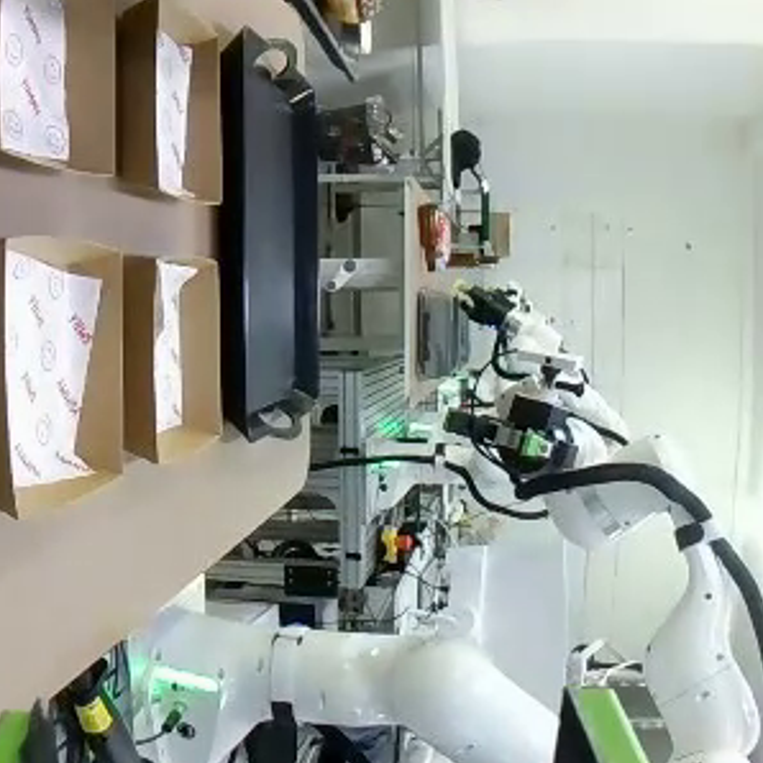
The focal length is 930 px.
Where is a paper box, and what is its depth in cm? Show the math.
Location: (44, 364)
Edge pixels: (44, 239), (44, 510)
Size in the image = 510 − 239 = 271 px
Real size ≈ 16.0 cm
Distance = focal length × real size ÷ size in the image = 930 × 16.0 ÷ 271 = 54.9 cm
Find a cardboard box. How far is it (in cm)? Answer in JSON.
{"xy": [198, 298], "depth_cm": 77.4}
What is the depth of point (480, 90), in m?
4.54
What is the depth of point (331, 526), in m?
2.65
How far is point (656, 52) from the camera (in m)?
4.19
